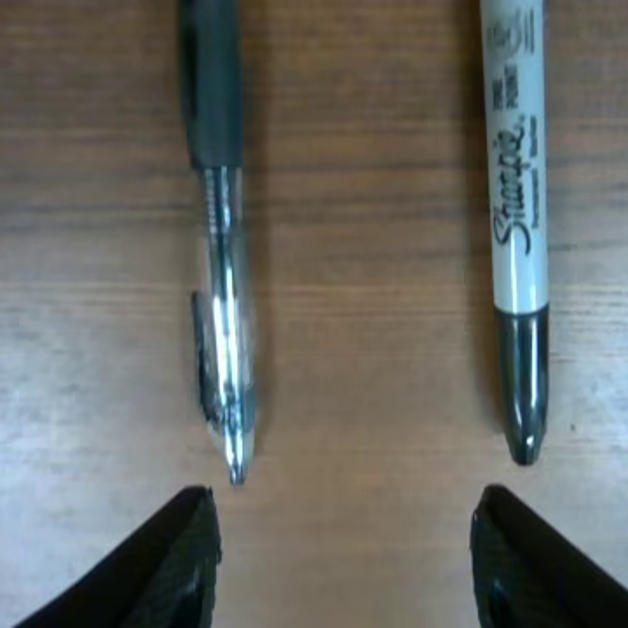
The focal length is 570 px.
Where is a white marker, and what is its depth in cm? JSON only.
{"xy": [518, 395], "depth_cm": 14.2}
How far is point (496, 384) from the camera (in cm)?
15.4
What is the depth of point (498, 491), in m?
0.087
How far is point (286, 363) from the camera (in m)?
0.148
